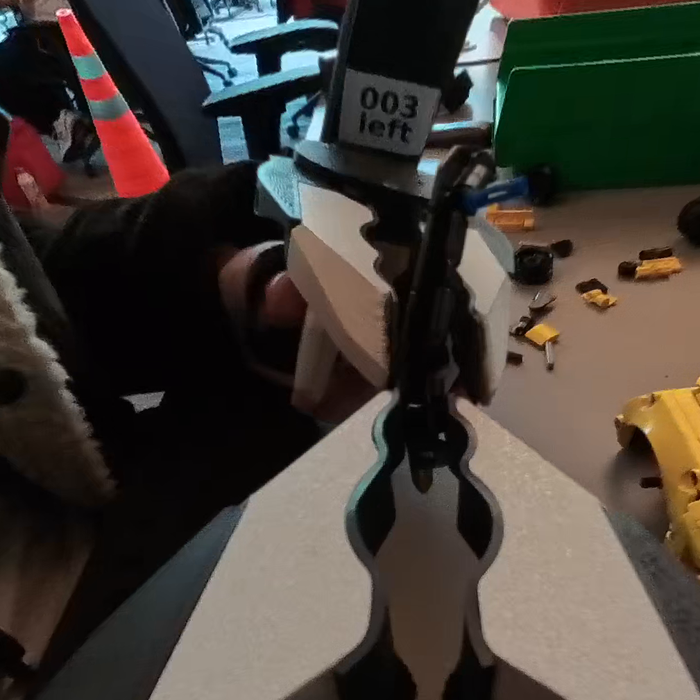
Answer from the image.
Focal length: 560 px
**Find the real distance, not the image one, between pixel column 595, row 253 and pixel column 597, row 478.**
23.7 cm.

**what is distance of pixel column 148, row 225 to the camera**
32.3 cm.

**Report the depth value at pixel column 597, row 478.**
25.6 cm.

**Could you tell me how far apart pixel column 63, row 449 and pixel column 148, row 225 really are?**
12.2 cm.

